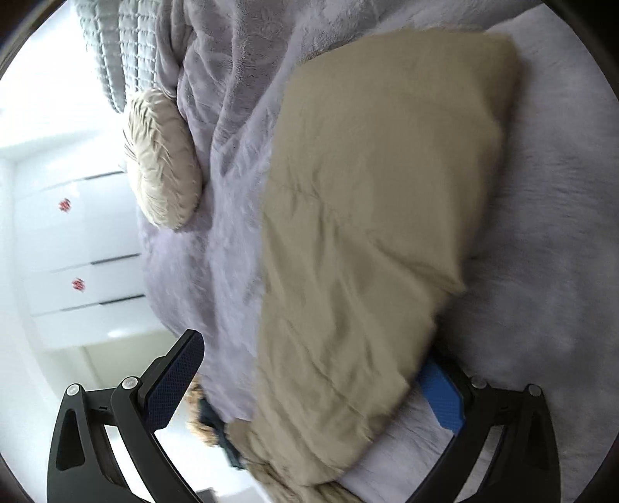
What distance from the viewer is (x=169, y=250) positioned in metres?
0.614

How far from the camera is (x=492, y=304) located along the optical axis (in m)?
0.086

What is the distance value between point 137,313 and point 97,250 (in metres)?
0.747

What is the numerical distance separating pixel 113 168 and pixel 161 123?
1.942 metres

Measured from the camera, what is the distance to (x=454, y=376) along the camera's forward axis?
7.4 centimetres

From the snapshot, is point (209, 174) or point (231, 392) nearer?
point (209, 174)

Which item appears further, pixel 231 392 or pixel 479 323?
pixel 231 392

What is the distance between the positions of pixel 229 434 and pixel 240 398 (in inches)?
4.29

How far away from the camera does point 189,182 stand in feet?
1.463

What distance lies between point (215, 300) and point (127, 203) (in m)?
1.918

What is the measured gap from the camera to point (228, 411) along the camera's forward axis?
31.45 inches

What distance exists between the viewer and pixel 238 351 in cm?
45.9

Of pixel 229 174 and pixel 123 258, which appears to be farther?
pixel 123 258

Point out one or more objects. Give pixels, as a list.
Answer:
- sleeve (368,193)

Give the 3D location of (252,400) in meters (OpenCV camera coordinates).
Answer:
(-0.114, 0.312, 0.471)

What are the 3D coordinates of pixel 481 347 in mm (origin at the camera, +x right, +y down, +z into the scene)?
(94, 44, 93)

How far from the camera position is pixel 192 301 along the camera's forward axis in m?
0.576

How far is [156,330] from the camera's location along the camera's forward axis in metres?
2.063
